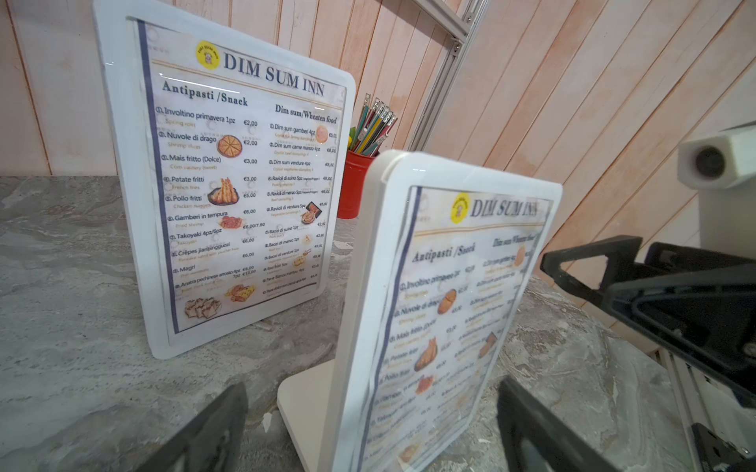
(1) Give the depth of the DIM SUM INN menu near (245, 120) relative to the camera. (Unit: centimetres)
Solution: 17.6
(2) How do I reposition the tool tip sideways and up or down so it's aimed at the DIM SUM INN menu near (245, 120), in centimetres?
Solution: 8.4 left, 7.6 up
